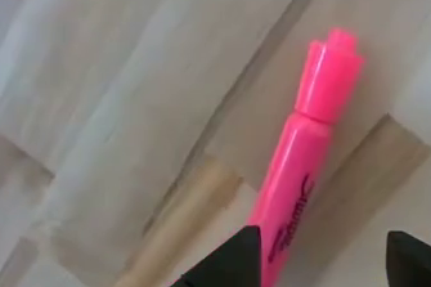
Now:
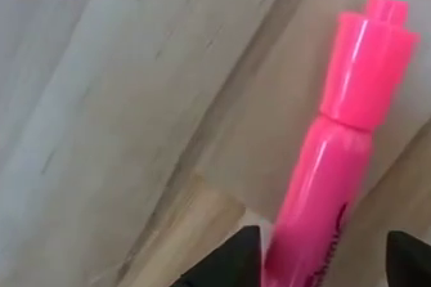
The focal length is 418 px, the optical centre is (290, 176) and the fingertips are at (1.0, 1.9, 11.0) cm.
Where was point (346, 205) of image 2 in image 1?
[309, 174]
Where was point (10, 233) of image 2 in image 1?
[74, 188]
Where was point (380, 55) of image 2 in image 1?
[334, 71]
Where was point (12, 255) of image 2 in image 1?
[73, 204]
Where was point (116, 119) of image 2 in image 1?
[154, 111]
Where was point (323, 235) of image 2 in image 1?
[292, 197]
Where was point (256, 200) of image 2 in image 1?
[249, 174]
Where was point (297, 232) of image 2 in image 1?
[275, 195]
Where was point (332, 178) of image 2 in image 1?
[300, 155]
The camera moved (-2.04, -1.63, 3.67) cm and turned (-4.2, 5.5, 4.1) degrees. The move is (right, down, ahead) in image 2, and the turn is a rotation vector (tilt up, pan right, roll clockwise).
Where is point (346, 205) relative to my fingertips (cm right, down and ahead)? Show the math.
In image 1: (309, 174)
Lens distortion: small
Without the rotation = (309, 174) rotated by (4.2, -5.5, -4.1) degrees = (268, 143)
Disparity in x = 268 - 346 = -78 px
Pixels from centre = 268 - 290 = -22 px
Depth = (focal length * move right - pixels from centre * move ahead) / disparity = (418 * (-2.04) - (-22) * 3.67) / (-78) = (-852.72 - (-80.74)) / (-78) = -771.98 / (-78) = 9.9 cm
Right of the camera = (x - centre x) * depth / focal length = (346 - 290) * 9.9 / 418 = 1.3 cm
Down from the camera = (y - centre y) * depth / focal length = (205 - 176) * 9.9 / 418 = 0.7 cm
From the fingertips = (right, down, depth) - fingertips = (1.3, 0.7, 9.9) - (1.0, 1.9, 11.0) = (0.3, -1.2, -1.1) cm
If I closed now, would that point be between the fingertips? maybe
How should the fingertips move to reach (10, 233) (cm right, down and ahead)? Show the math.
In image 1: (74, 188)
Lens distortion: small
Without the rotation = (74, 188) rotated by (4.2, -5.5, -4.1) degrees = (21, 175)
Disparity in y = 175 - 233 = -58 px
Pixels from centre = 175 - 176 = -1 px
Depth = (focal length * move down - pixels from centre * move ahead) / disparity = (418 * (-1.63) - (-1) * 3.67) / (-58) = (-681.34 - (-3.67)) / (-58) = -677.67 / (-58) = 11.7 cm
Right of the camera = (x - centre x) * depth / focal length = (10 - 290) * 11.7 / 418 = -7.8 cm
Down from the camera = (y - centre y) * depth / focal length = (233 - 176) * 11.7 / 418 = 1.6 cm
From the fingertips = (right, down, depth) - fingertips = (-7.8, 1.6, 11.7) - (1.0, 1.9, 11.0) = (-8.8, -0.3, 0.7) cm
If I closed now, would that point be between the fingertips? no
